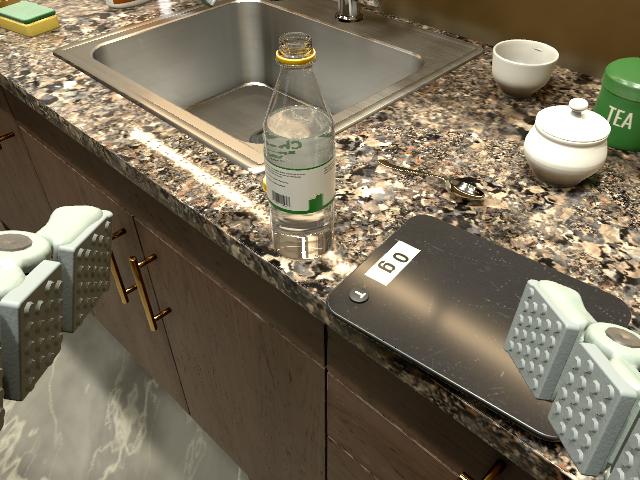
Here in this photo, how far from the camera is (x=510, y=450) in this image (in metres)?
0.428

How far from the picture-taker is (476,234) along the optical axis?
0.590 m

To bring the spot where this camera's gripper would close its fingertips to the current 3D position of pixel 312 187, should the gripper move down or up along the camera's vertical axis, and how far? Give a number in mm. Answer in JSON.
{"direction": "up", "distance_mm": 59}

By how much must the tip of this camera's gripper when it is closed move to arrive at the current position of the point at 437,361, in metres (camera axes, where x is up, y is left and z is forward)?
(-0.083, -0.093, 0.297)

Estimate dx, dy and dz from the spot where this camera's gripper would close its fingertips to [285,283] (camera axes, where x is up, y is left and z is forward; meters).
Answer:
(-0.030, 0.034, 0.406)

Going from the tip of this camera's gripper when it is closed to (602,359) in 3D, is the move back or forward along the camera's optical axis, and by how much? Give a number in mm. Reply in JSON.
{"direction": "back", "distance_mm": 30}

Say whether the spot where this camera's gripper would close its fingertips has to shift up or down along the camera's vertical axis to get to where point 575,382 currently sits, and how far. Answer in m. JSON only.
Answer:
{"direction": "down", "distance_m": 0.019}

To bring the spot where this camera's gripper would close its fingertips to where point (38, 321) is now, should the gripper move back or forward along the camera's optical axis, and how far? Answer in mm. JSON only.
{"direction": "back", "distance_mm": 41}

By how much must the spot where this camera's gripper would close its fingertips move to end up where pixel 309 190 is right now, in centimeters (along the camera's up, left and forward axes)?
(5.7, 0.9, 35.2)

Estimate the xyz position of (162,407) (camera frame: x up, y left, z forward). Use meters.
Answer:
(-0.436, 0.410, 1.477)

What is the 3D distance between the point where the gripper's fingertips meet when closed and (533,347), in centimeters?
5.7

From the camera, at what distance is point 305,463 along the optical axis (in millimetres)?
888

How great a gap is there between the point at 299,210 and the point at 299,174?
0.129ft

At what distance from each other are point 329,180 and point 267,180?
0.186 feet

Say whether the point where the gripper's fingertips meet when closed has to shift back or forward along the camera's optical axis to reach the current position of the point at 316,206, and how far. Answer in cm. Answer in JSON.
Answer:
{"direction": "forward", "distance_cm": 36.6}

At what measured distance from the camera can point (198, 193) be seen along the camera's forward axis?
0.649 m

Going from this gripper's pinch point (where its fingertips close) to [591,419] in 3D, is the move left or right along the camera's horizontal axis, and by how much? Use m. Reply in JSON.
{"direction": "right", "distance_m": 0.056}

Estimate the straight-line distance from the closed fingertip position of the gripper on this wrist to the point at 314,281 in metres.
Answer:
0.392

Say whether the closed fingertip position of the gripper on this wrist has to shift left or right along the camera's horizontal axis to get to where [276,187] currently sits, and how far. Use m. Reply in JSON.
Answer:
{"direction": "left", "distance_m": 0.039}
